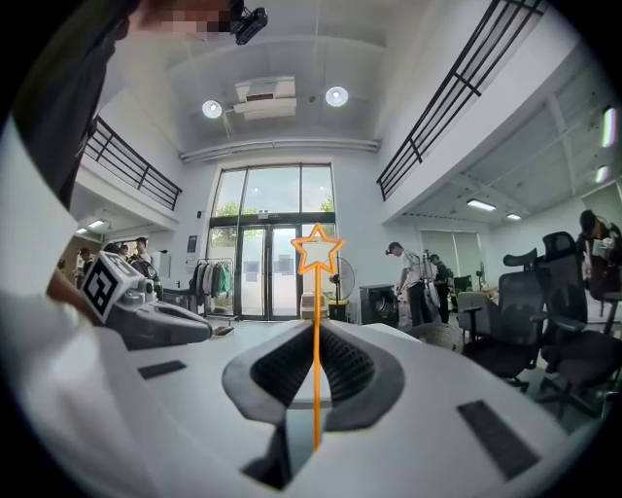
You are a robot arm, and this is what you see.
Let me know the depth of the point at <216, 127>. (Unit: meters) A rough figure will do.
Approximately 3.55 m.
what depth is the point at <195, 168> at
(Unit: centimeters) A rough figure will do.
Estimated at 377 cm.
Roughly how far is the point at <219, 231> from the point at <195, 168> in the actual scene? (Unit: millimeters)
roughly 2542 mm
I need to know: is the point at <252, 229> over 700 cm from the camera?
Nope.
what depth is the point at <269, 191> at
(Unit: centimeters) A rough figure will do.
Approximately 413 cm.
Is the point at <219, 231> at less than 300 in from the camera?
Yep.
